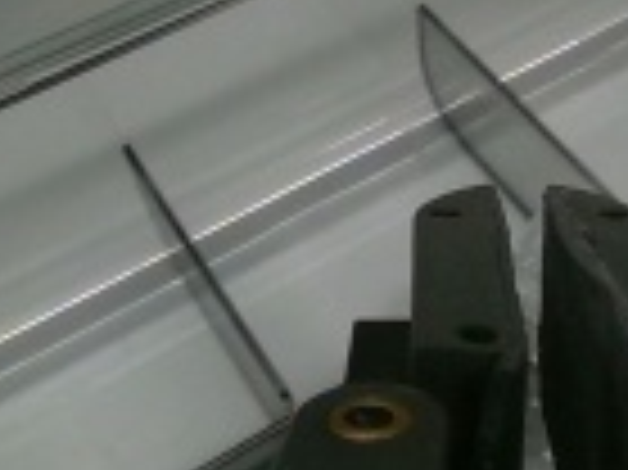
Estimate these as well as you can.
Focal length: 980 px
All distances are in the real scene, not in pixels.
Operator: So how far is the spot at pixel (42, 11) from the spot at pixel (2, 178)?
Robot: 7.3 cm
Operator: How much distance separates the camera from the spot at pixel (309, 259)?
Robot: 17.9 cm
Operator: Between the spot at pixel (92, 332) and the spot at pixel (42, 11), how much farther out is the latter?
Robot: 5.2 cm
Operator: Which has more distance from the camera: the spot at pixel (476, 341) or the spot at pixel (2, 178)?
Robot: the spot at pixel (2, 178)
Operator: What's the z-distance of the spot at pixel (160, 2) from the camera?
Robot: 16.4 cm
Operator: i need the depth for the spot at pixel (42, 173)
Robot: 17.0 cm
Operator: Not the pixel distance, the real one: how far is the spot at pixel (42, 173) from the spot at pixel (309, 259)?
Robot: 4.7 cm
